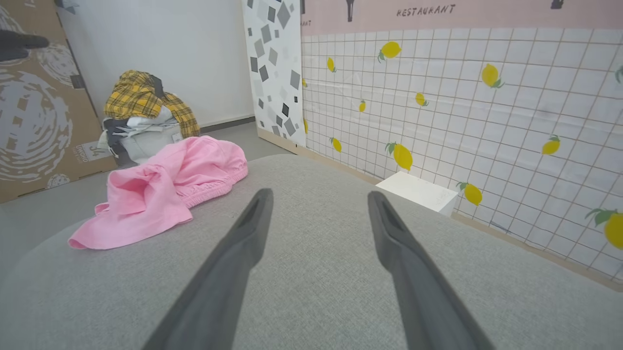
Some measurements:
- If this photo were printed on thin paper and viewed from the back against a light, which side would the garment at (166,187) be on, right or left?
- right
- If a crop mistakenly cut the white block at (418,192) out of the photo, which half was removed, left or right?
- right
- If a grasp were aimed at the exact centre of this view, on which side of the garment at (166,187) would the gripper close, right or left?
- right
